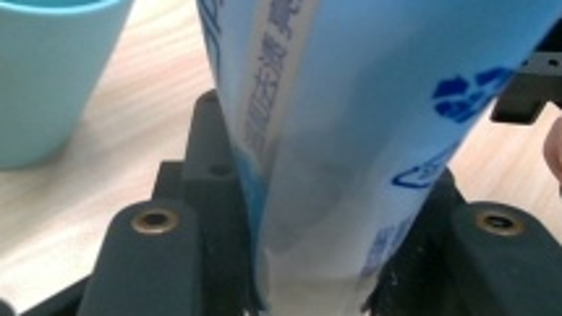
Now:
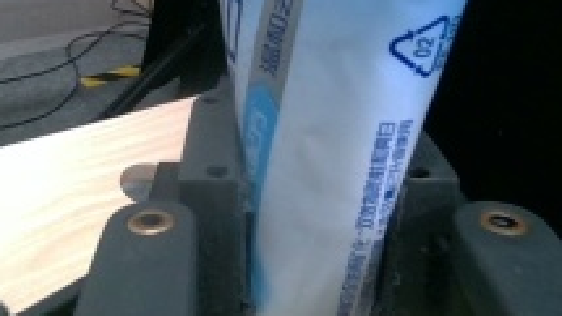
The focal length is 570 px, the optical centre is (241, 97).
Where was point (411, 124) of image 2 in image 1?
moved
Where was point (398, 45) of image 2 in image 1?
moved
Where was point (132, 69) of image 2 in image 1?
out of view
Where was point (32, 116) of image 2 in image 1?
out of view
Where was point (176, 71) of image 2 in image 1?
out of view
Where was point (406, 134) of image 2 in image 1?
moved
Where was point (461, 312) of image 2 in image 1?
on the gripper
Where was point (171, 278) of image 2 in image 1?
on the gripper
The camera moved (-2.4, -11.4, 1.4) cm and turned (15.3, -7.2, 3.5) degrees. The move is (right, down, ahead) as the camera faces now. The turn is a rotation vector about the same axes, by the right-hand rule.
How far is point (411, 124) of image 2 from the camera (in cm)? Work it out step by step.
Match in image 1: it moved, so can't triangulate
Depth ≈ 7.1 cm
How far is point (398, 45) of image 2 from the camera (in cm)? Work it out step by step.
Match in image 1: it moved, so can't triangulate
Depth ≈ 6.6 cm
